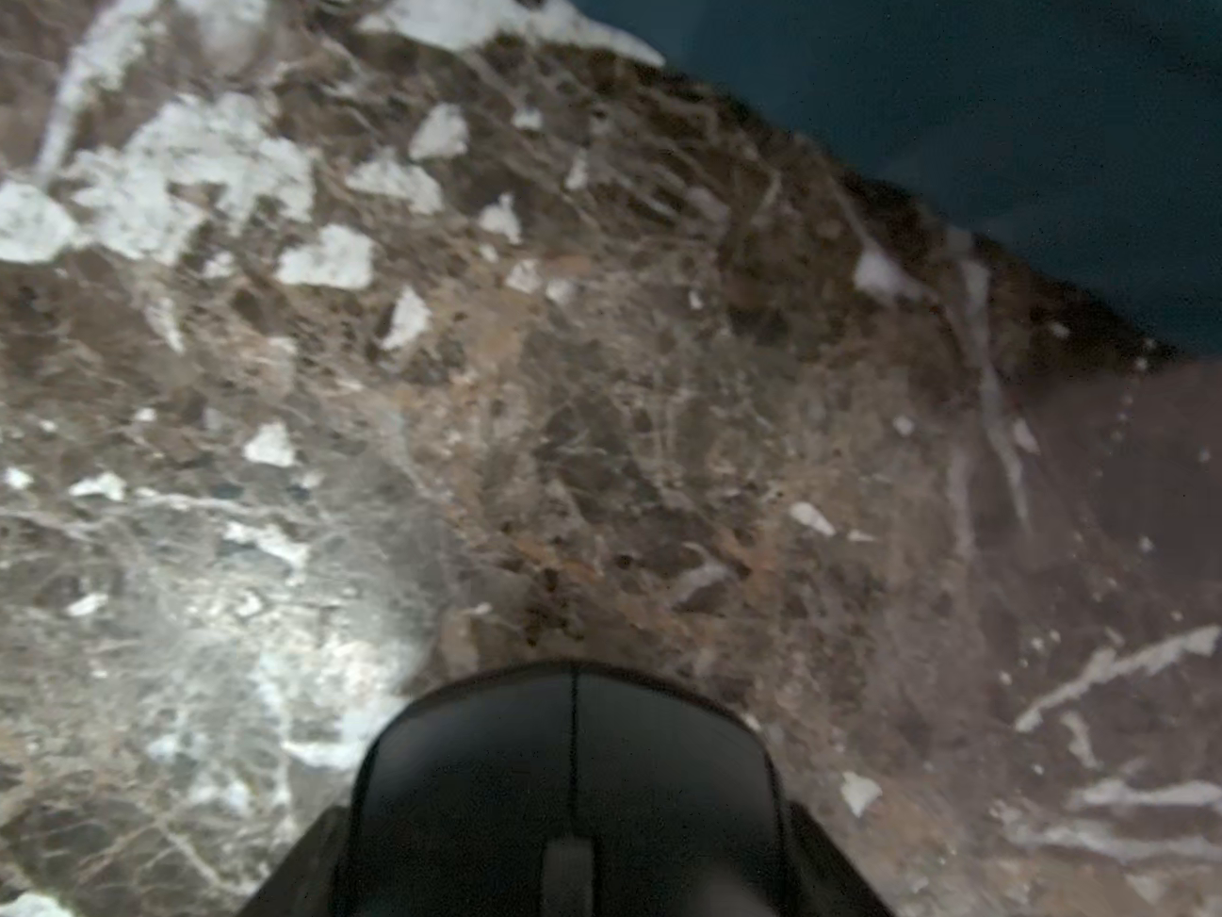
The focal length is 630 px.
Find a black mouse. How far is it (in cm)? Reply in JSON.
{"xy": [519, 867], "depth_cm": 7.6}
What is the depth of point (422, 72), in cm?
10.2
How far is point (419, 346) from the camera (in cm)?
10.6
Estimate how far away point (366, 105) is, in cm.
10.2
